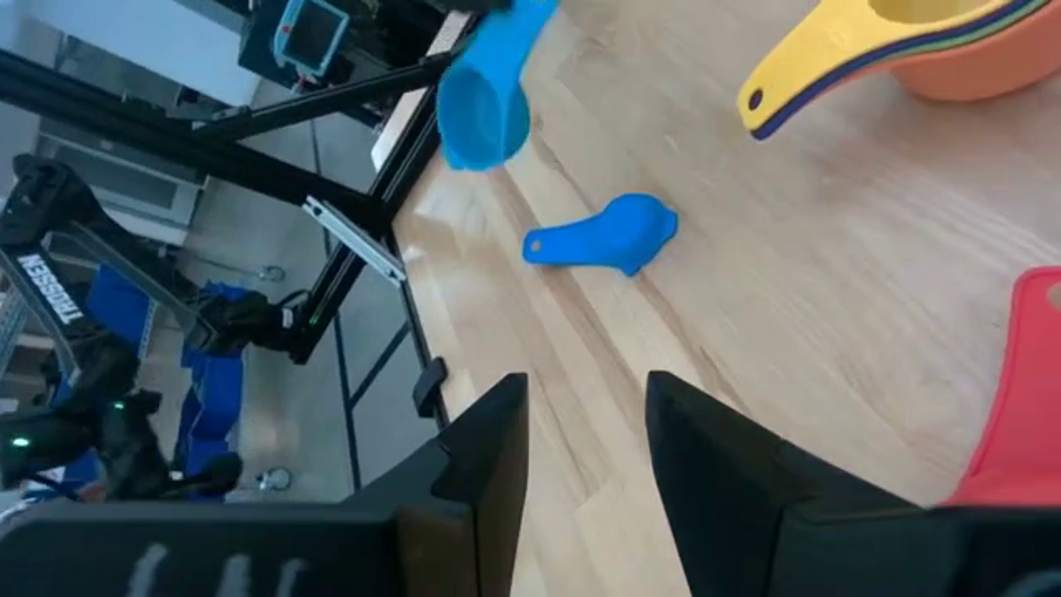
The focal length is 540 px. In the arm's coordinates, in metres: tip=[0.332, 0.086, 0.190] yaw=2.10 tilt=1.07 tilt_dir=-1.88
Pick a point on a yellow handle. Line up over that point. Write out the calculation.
Yellow handle: at (841, 32)
Going straight down, the gripper lands at: (921, 447)
Error right in the image ≈ 0.025 m (measured in the arm's xy plane; from this camera angle, the point appears left of the landing spot)
Error up in the image ≈ 0.170 m
Image right, in the arm's axes = (cos(yaw), sin(yaw)) = (cos(2.10), sin(2.10)) = (-0.505, 0.863)
Image up, in the arm's axes = (-sin(yaw), cos(yaw)) = (-0.863, -0.505)
Move = error right × image right + error up × image up = 0.025 × (-0.505, 0.863) + 0.170 × (-0.863, -0.505) = (-0.159, -0.064) m
Target = tip + move = (0.332, 0.086) + (-0.159, -0.064) = (0.173, 0.022) m
Distance to move = √((-0.159)² + (-0.064)²) = 0.171 m
Lined up to begin with (within 0.02 m)? 0.171 ≥ 0.02, so no
